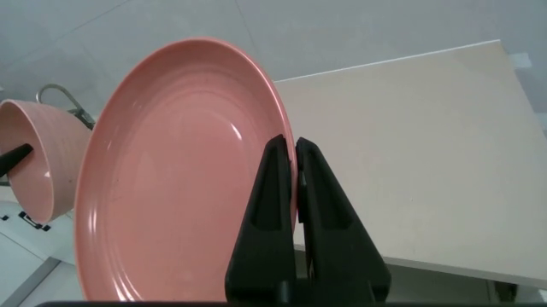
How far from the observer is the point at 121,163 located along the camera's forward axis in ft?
0.595

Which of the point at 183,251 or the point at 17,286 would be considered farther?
the point at 17,286

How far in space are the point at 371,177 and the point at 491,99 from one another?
27.1 cm

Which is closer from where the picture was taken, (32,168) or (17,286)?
(32,168)

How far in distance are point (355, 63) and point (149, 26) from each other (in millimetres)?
697

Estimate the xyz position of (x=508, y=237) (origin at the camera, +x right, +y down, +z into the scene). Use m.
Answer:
(0.284, 0.099, 0.330)

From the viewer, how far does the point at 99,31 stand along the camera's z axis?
3.372ft

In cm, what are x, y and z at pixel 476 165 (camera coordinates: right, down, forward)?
(30.9, 1.5, 41.5)

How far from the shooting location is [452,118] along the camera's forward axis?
1.640ft

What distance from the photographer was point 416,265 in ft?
1.154

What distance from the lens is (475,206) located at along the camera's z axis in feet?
1.216

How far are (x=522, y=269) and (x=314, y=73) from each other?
2.301ft

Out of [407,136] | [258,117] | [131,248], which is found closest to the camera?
[258,117]

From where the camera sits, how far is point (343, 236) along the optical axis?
7.7cm

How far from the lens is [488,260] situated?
0.321m

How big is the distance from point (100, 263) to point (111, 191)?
0.045 metres

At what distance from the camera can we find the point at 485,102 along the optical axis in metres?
0.499

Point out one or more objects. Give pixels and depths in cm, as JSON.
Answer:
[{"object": "plate", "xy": [172, 188], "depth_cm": 16.6}, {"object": "bowl", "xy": [32, 156], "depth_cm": 35.2}]
